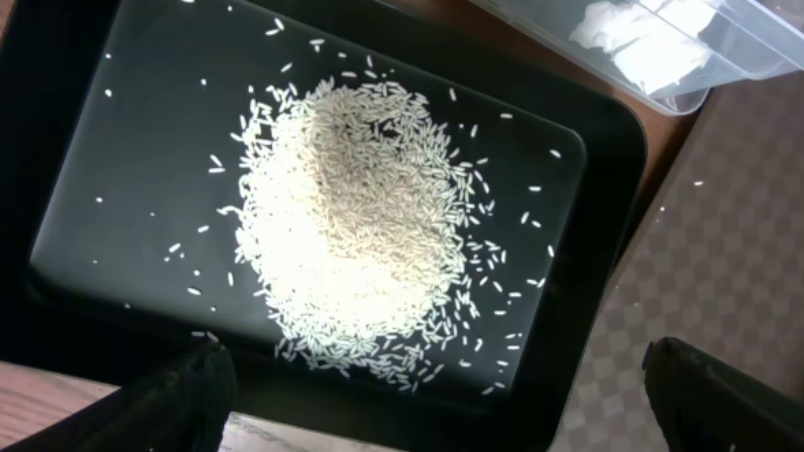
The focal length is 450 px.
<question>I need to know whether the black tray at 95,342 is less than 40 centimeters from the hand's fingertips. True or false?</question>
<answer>true</answer>
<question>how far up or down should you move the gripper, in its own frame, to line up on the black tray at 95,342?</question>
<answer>down: 7.2 centimeters</answer>
